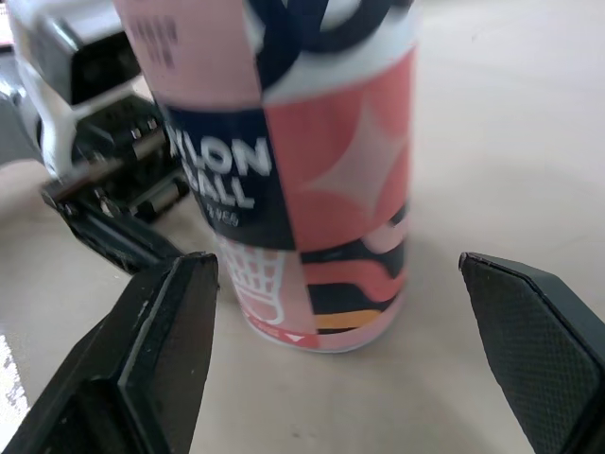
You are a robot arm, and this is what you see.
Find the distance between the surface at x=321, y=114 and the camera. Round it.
3 inches

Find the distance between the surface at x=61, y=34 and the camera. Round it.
5 inches

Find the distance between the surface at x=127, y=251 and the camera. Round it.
6 inches

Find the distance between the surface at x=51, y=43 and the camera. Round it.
5 inches

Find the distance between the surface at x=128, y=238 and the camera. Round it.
6 inches

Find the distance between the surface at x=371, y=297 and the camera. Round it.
5 inches

